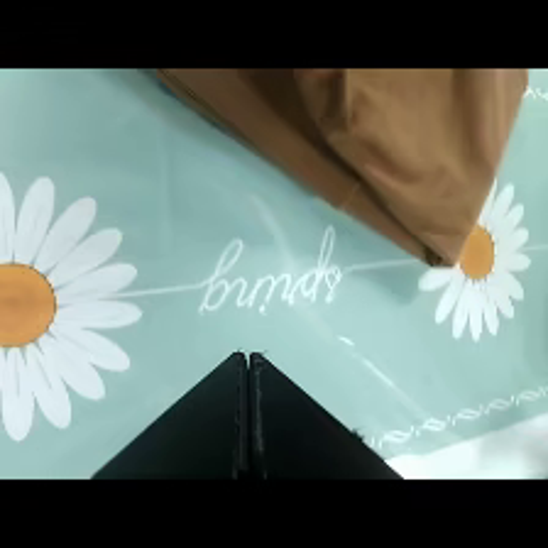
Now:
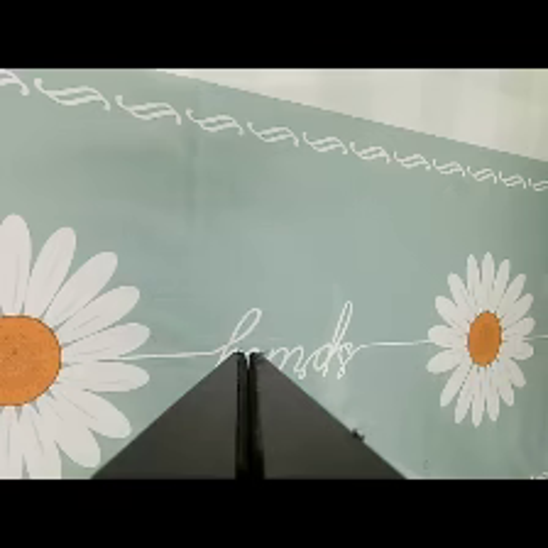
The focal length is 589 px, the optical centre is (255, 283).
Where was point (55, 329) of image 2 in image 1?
[46, 274]
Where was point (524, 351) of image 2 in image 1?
[521, 262]
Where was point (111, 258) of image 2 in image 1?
[90, 203]
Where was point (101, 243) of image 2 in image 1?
[79, 190]
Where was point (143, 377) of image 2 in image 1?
[135, 314]
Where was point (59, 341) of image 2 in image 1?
[52, 284]
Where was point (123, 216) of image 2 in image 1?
[97, 163]
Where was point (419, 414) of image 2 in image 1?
[415, 331]
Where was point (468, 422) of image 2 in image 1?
[466, 336]
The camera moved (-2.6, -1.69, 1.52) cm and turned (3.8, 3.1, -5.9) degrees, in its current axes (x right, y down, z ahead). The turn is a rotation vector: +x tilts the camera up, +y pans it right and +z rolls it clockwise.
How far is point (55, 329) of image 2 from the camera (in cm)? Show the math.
In image 1: (46, 274)
Lens distortion: small
Without the rotation = (46, 274) rotated by (-3.8, -3.1, 5.9) degrees = (9, 290)
Parallax in x = 9 - 55 = -46 px
Pixels from centre = 9 - 255 = -246 px
Depth = (focal length * move right - pixels from centre * move ahead) / parallax = (589 * (-2.6) - (-246) * 1.52) / (-46) = (-1531.4 - (-373.92)) / (-46) = -1157.48 / (-46) = 25.2 cm
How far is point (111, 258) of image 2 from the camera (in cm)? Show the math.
In image 1: (90, 203)
Lens distortion: small
Without the rotation = (90, 203) rotated by (-3.8, -3.1, 5.9) degrees = (64, 223)
Parallax in x = 64 - 111 = -47 px
Pixels from centre = 64 - 255 = -191 px
Depth = (focal length * move right - pixels from centre * move ahead) / parallax = (589 * (-2.6) - (-191) * 1.52) / (-47) = (-1531.4 - (-290.32)) / (-47) = -1241.08 / (-47) = 26.4 cm
